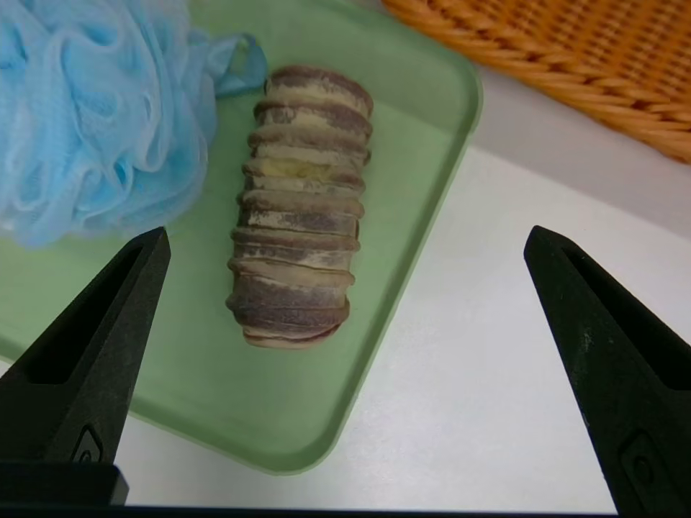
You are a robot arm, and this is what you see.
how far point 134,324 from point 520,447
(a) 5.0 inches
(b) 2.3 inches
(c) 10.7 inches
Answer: (c)
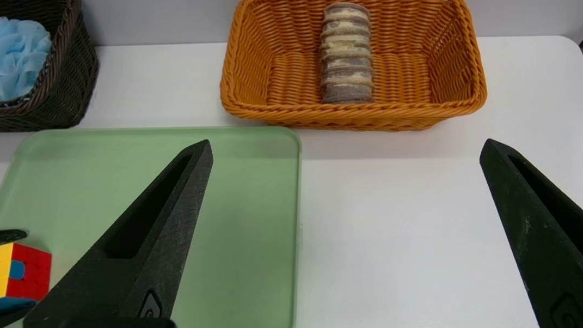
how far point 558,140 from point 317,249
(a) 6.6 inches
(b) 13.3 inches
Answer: (b)
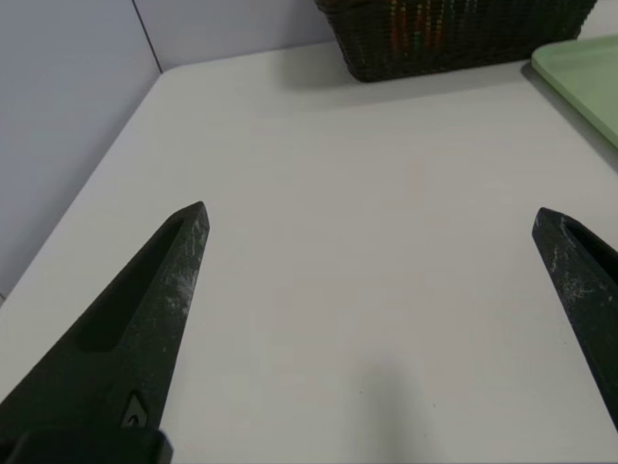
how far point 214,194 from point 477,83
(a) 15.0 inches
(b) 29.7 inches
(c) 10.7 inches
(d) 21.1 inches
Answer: (c)
